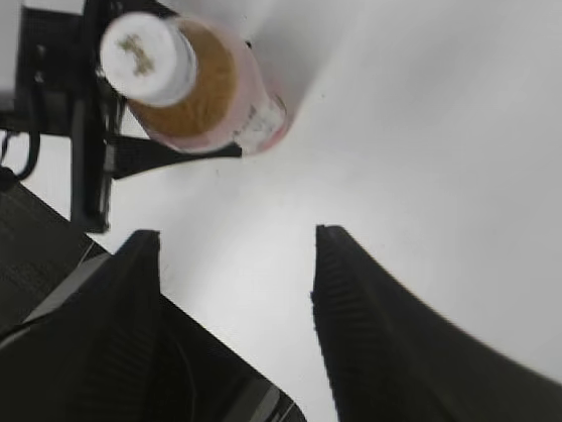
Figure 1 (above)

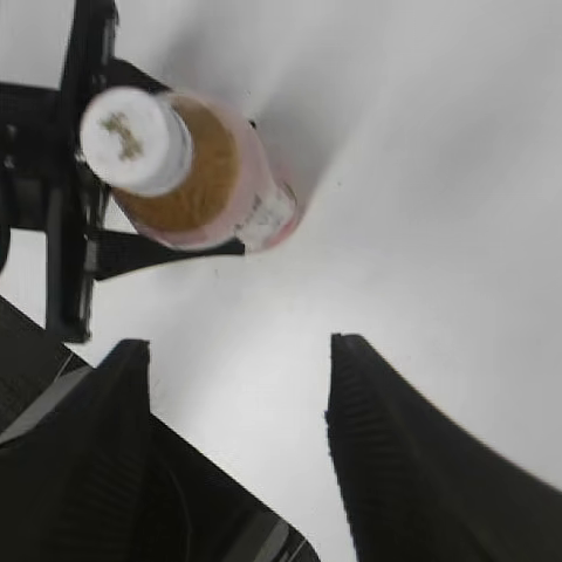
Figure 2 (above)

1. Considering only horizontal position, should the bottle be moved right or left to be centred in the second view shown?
right
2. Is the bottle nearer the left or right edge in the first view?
left
